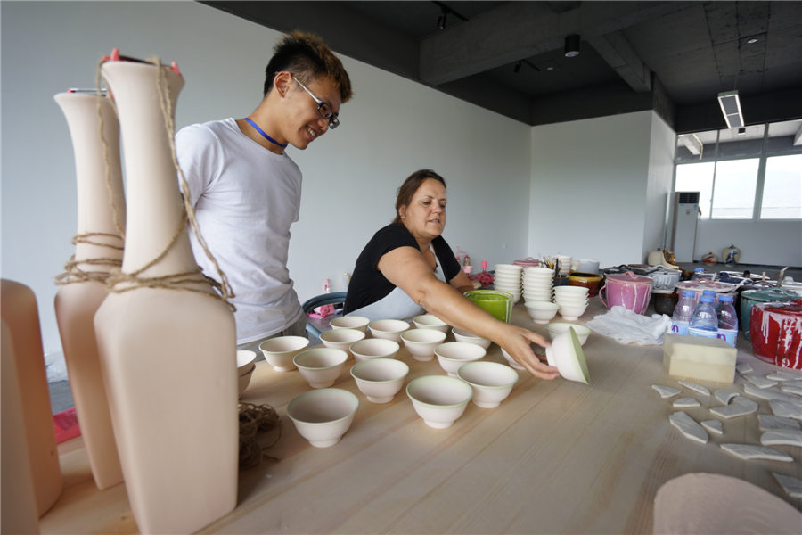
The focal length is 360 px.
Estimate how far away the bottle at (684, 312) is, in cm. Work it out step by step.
Endpoints: (690, 290), (676, 334)
True span ≈ 12.9 cm
Span in the image = √((690 − 676)² + (334 − 290)²) = 46 px
Depth = focal length × true span ÷ span in the image = 360 × 12.9 ÷ 46 = 101.0 cm
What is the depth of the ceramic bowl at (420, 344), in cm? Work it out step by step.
Endpoints: (400, 337), (446, 337)
True span ≈ 12.9 cm
Span in the image = 446 − 400 = 46 px
Depth = focal length × true span ÷ span in the image = 360 × 12.9 ÷ 46 = 101.0 cm
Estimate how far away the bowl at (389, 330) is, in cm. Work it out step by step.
Endpoints: (370, 322), (408, 329)
True span ≈ 11.7 cm
Span in the image = √((408 − 370)² + (329 − 322)²) = 39 px
Depth = focal length × true span ÷ span in the image = 360 × 11.7 ÷ 39 = 108.0 cm
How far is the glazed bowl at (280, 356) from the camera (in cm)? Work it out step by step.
Endpoints: (258, 347), (307, 347)
True span ≈ 13.3 cm
Span in the image = 307 − 258 = 49 px
Depth = focal length × true span ÷ span in the image = 360 × 13.3 ÷ 49 = 97.7 cm
